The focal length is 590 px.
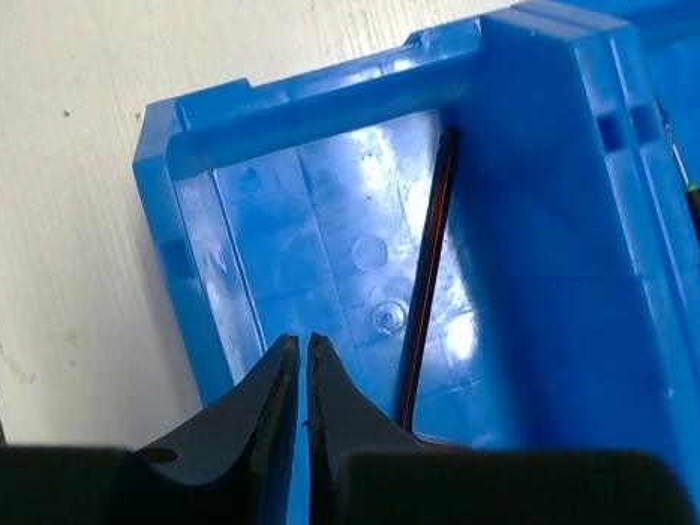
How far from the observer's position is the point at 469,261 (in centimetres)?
29.4

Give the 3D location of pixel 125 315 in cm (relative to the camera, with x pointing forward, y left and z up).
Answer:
(28.2, 11.0, -2.6)

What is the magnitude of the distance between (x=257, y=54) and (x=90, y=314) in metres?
0.151

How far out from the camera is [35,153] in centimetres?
28.1

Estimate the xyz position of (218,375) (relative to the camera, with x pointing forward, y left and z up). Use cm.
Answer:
(17.6, 4.0, -3.4)

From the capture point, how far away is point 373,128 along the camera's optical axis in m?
0.291

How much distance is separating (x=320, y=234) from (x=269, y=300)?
4.1cm

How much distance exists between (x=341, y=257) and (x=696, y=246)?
0.152 m

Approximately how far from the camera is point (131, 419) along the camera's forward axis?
0.281 metres

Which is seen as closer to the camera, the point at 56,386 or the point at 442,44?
the point at 442,44

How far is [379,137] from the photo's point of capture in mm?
291

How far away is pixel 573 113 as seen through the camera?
0.197m

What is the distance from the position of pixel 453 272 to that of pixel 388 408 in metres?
0.074

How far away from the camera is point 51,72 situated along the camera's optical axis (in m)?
0.282

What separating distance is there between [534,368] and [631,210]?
12.2 centimetres

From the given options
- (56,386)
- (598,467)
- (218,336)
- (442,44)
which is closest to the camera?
(598,467)

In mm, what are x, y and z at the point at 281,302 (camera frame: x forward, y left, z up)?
(285, 34, -19)

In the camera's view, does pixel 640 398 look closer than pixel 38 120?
Yes

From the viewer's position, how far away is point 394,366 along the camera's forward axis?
28.9 centimetres

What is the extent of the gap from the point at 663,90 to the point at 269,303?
226 mm

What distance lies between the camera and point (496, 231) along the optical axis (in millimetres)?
286

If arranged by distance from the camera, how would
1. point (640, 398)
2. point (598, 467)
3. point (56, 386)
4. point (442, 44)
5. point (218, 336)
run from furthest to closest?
1. point (56, 386)
2. point (442, 44)
3. point (640, 398)
4. point (218, 336)
5. point (598, 467)

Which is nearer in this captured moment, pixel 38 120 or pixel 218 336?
pixel 218 336
